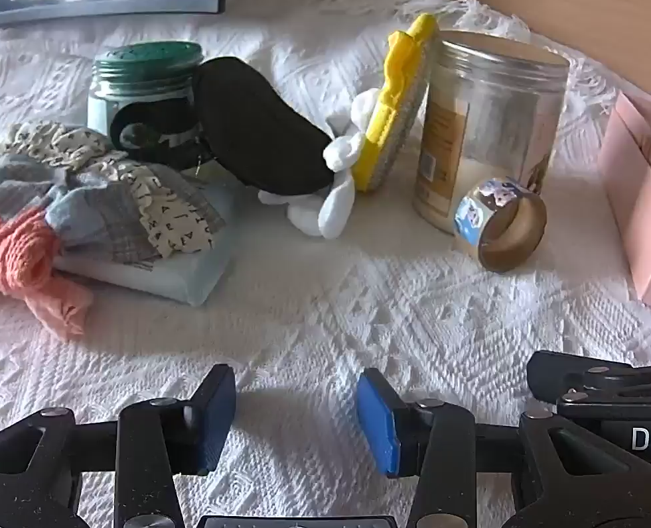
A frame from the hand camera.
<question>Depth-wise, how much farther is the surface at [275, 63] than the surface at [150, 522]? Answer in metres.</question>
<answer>~0.336 m.</answer>
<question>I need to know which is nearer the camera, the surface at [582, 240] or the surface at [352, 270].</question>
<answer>The surface at [352, 270].</answer>
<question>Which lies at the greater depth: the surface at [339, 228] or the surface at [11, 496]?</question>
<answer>The surface at [339, 228].</answer>
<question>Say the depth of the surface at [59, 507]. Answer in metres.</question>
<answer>~0.058 m.</answer>
